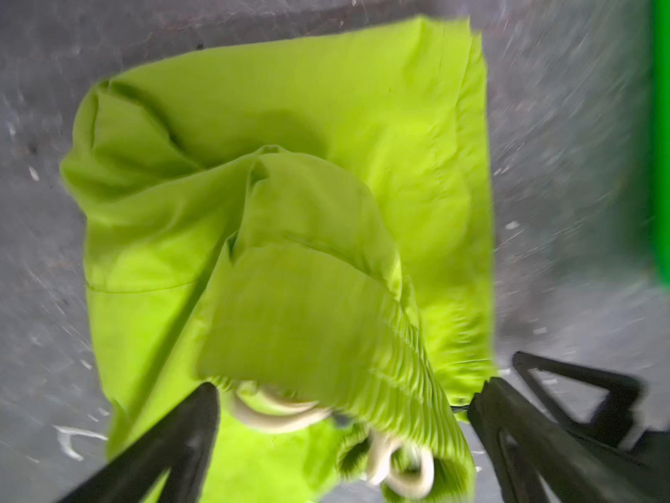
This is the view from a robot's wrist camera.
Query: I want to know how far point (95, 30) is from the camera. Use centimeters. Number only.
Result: 16.5
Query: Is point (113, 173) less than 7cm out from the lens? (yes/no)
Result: no
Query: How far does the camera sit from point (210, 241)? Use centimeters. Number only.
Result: 15.0
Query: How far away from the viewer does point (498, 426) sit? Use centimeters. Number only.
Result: 8.6
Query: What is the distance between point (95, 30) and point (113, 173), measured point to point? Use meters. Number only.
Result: 0.088
